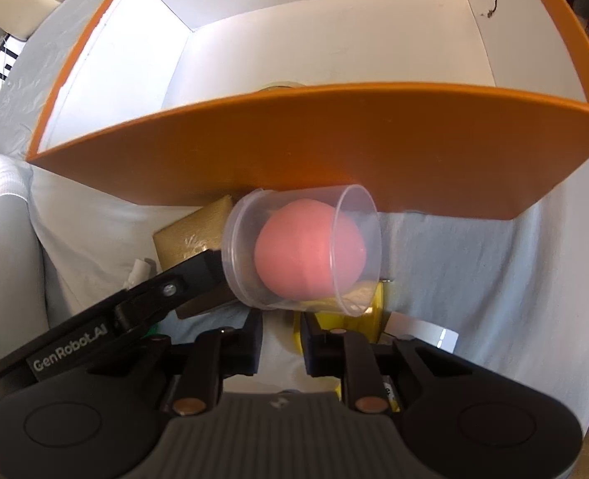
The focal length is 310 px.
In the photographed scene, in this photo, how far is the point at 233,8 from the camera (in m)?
0.234

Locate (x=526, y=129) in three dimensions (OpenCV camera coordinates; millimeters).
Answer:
(65, -31, 66)

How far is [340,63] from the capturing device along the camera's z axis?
19.2cm

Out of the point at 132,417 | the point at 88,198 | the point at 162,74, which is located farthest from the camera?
the point at 88,198

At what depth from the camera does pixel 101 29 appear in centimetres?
15.0

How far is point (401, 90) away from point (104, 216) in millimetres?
273

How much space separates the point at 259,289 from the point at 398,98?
8.3 cm

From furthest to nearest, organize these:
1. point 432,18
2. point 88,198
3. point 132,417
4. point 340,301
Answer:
point 88,198 > point 432,18 > point 340,301 > point 132,417

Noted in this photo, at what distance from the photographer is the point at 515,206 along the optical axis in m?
0.121

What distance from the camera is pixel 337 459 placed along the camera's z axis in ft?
0.138

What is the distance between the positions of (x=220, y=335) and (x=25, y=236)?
384 millimetres

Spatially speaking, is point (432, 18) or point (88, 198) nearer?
point (432, 18)

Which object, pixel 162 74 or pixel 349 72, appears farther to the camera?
pixel 162 74

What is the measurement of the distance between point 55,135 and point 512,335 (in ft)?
0.935

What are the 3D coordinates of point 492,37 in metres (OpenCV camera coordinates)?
(0.145, -0.146, 0.157)

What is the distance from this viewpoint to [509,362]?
0.131 m

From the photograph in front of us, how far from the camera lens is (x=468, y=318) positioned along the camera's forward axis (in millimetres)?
143

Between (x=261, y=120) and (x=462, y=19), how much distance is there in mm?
205

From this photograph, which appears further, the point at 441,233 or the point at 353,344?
the point at 441,233

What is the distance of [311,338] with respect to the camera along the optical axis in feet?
0.327

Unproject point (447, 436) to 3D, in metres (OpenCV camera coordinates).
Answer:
(0.029, 0.036, 0.045)

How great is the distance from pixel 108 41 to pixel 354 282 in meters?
0.223

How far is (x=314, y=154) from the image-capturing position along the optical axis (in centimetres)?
11.0
